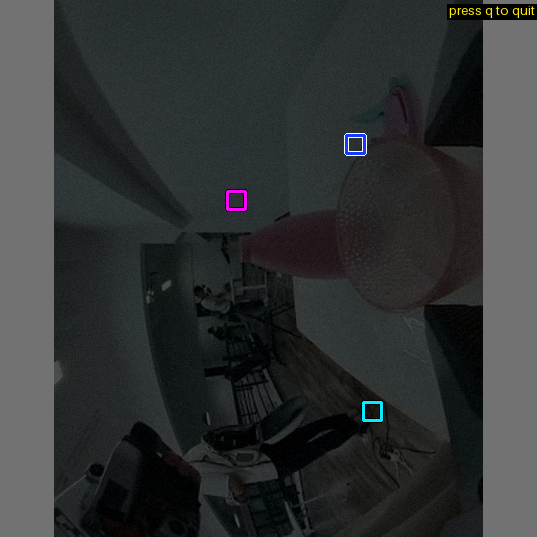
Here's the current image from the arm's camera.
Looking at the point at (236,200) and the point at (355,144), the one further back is the point at (236,200).
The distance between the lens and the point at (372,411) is 57.4 inches.
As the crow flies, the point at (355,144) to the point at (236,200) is 78.1 inches.
